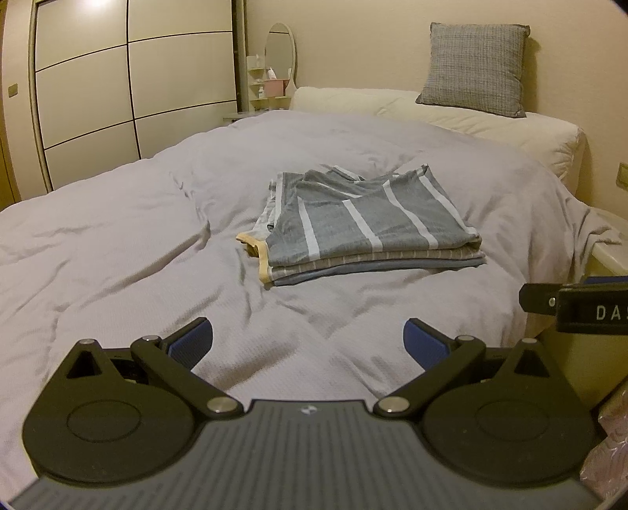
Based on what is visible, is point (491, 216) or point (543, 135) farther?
point (543, 135)

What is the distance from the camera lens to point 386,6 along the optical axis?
985 mm

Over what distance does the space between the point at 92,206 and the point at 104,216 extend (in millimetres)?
127

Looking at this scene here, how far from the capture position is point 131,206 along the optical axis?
62.9 cm

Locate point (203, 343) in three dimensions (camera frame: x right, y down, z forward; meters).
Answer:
(-0.050, 0.043, 0.127)

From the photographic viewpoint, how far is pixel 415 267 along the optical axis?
0.361m

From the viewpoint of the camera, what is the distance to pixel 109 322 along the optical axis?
0.289 metres

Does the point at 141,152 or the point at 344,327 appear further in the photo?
the point at 141,152

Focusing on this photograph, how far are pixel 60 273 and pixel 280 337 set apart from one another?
45.9cm

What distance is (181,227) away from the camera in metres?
0.524

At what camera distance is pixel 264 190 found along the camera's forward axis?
0.553 m

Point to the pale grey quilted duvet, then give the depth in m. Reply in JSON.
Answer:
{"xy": [117, 235], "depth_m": 0.509}

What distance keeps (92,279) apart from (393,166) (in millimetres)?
670

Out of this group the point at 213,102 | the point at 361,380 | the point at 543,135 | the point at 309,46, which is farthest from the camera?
the point at 213,102

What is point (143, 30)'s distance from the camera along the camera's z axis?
1.361m

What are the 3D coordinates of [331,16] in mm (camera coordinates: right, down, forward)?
(122, -1332, 1246)

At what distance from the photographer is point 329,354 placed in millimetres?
258

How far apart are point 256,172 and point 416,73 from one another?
3.083 feet
